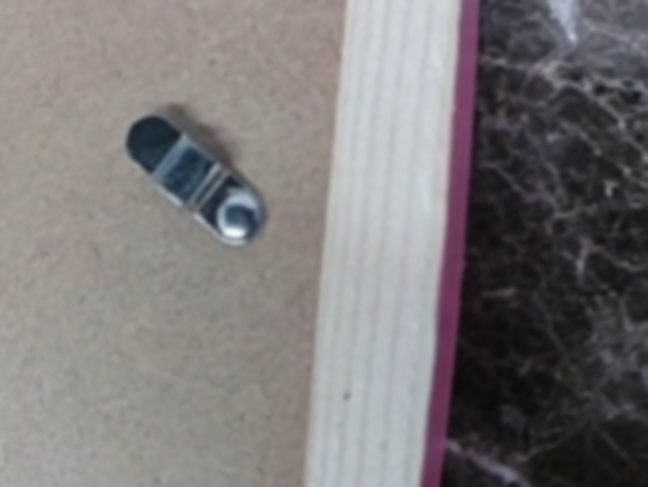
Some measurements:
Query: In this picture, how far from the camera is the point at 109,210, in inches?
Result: 4.2 in
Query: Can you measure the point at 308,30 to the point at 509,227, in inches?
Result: 1.6 in
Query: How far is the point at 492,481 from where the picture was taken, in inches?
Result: 3.8 in
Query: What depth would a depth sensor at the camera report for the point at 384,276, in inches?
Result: 3.5 in
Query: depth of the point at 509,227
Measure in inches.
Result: 3.9 in
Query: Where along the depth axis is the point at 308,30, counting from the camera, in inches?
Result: 4.0 in
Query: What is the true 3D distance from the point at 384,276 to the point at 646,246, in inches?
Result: 1.5 in
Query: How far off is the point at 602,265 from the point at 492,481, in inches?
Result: 1.3 in
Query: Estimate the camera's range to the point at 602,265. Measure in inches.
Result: 3.7 in
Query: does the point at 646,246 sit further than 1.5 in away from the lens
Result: yes
